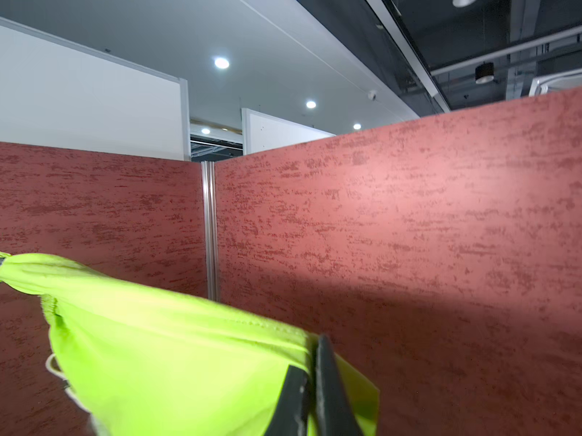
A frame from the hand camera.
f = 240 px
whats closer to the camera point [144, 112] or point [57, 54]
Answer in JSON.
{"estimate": "point [57, 54]"}
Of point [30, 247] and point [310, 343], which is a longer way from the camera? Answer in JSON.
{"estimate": "point [30, 247]"}
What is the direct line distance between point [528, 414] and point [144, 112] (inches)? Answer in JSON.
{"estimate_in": 48.1}
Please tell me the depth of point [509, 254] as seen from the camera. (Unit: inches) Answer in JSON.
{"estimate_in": 15.3}
